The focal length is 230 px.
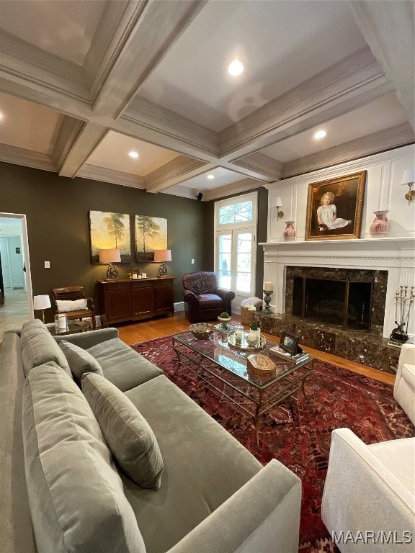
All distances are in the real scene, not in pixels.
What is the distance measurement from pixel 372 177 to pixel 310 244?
1.14 m

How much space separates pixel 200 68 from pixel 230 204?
11.4 feet

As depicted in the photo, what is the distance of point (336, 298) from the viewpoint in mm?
3564

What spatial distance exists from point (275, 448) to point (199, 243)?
15.9 feet

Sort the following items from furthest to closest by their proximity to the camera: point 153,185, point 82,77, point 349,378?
1. point 153,185
2. point 349,378
3. point 82,77

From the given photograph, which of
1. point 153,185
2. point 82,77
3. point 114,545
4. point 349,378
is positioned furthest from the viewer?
point 153,185

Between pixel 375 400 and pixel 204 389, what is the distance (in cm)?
161

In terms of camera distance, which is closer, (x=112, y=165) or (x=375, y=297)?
(x=375, y=297)

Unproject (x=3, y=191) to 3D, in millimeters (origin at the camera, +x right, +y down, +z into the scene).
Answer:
(-3032, -1272, 3463)

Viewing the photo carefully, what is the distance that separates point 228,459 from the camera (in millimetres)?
1090

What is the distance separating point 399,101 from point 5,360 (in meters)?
3.63

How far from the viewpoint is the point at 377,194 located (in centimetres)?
306

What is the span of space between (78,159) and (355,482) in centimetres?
408

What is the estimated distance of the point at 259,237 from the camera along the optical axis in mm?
4770

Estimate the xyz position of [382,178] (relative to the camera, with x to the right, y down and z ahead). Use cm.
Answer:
(225, -126, 299)

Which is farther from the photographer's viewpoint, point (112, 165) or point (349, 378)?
point (112, 165)

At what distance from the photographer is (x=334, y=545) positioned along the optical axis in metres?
1.14

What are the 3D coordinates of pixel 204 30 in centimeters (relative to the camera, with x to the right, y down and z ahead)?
(-2, -167, 158)

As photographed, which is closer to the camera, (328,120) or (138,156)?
(328,120)

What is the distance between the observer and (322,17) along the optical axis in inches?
59.4

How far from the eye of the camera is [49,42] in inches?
66.2

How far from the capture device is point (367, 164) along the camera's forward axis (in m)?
3.10

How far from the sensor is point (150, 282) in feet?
15.2
